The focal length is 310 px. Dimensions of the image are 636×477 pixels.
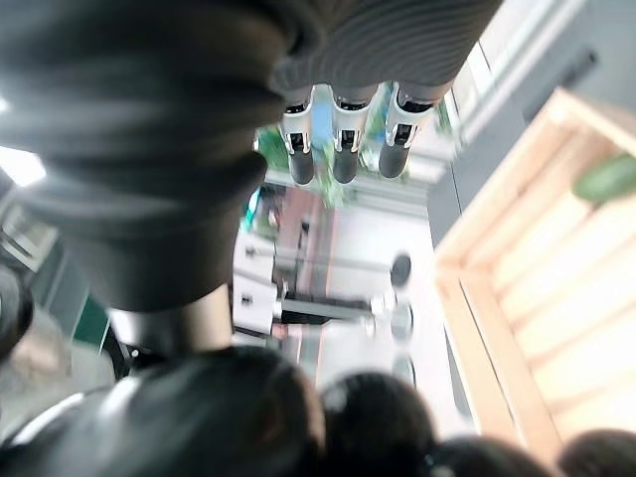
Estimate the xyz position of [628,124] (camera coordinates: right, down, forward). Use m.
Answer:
(0.314, -0.125, 0.297)

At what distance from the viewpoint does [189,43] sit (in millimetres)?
46

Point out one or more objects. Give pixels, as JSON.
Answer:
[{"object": "grapes", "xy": [248, 416]}]

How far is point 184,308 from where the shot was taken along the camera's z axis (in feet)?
0.27

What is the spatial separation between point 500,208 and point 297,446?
19.32 inches

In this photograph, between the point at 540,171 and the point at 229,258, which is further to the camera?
the point at 540,171

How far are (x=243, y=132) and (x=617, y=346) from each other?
47.8 centimetres

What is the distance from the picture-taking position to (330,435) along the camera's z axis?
0.291 ft

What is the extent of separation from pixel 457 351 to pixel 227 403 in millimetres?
456

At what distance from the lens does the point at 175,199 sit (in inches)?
2.39

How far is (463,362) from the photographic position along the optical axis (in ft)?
1.45

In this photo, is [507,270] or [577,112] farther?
[507,270]

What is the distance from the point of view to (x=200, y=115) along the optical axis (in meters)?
0.05

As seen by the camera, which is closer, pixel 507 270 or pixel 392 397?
pixel 392 397

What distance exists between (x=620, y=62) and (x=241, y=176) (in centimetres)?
61.6

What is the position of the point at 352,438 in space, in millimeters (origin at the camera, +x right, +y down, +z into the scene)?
(14, 52, 88)

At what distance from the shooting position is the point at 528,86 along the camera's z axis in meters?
0.59

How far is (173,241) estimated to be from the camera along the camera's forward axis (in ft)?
0.22
